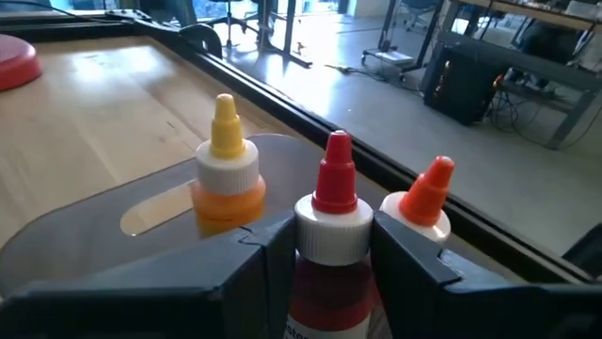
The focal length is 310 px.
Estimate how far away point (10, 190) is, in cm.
22.7
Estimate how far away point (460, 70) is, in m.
2.386
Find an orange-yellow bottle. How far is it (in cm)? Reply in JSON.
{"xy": [229, 187], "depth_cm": 13.2}
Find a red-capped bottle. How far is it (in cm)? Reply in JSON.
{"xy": [331, 302], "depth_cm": 9.8}
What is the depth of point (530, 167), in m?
2.023
